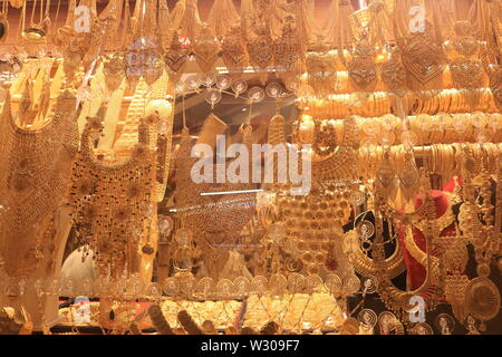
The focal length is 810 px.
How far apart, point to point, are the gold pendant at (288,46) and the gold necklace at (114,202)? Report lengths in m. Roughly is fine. They're about 0.5 meters apart.
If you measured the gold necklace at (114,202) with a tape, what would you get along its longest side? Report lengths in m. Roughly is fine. Best guess, 0.3 meters.
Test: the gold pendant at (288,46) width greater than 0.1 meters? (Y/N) N
